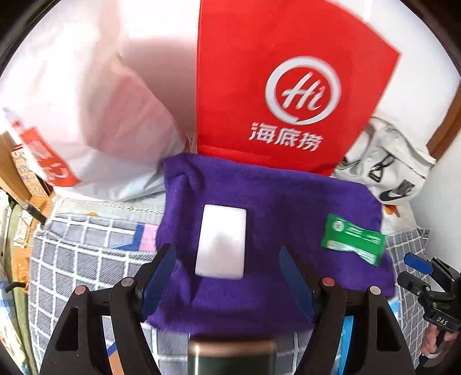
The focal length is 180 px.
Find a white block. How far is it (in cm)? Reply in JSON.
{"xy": [221, 245], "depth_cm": 18.3}
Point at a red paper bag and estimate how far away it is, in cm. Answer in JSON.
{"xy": [288, 72], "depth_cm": 13.2}
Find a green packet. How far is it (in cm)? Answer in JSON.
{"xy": [354, 242], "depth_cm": 22.2}
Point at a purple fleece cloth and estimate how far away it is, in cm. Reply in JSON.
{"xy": [273, 207], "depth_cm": 25.0}
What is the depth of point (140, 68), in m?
0.195
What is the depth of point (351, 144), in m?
0.203
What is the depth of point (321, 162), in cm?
23.7
